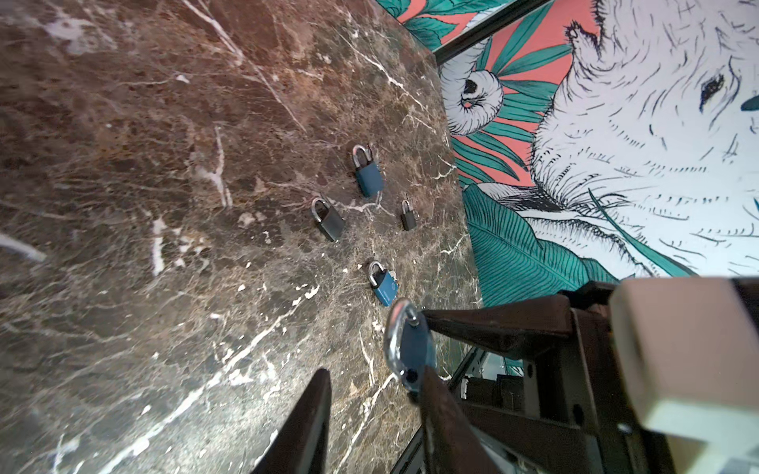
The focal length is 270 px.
If the marble and the blue padlock at pixel (367,172) were lined up directly in front of the lens without changing how far each is from it, which would stay fully visible, the blue padlock at pixel (367,172) or the marble?
=> the marble
If the image were rotated 180 degrees, which side of the marble would the smaller black padlock at pixel (407,218) be on, left or right?
=> left
Cropping in from just one edge, from which edge, top or bottom, would the marble survive longer than the smaller black padlock at pixel (407,218)?
=> bottom
In a per-half count of items, which half's total, left or right, does the marble not add to?
=> right
